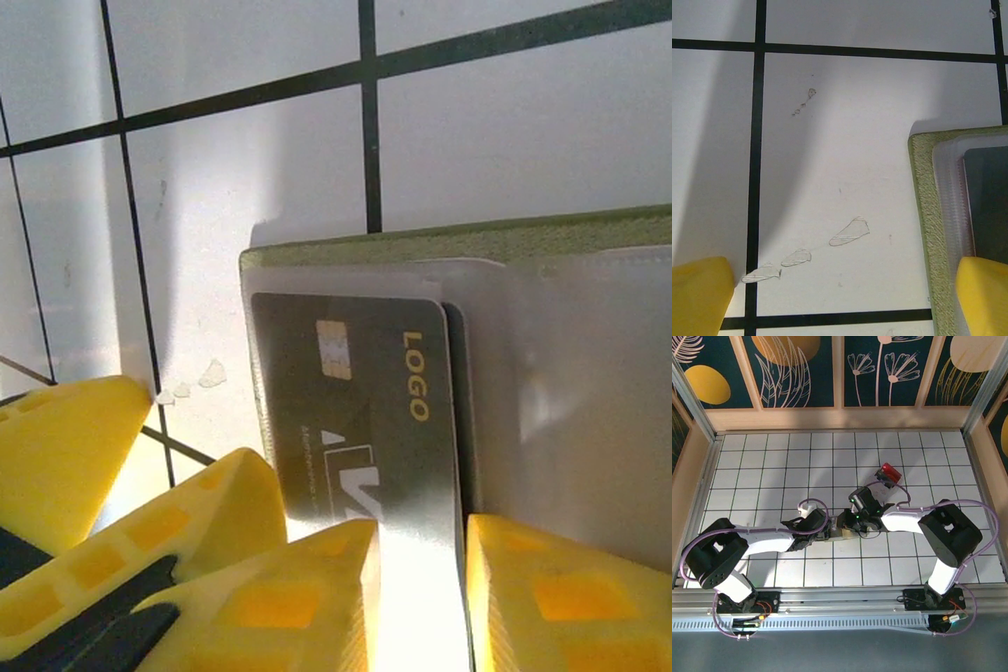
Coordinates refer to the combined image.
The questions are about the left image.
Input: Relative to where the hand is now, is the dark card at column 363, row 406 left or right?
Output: left
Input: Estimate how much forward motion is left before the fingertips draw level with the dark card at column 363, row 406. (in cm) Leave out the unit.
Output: 1.9
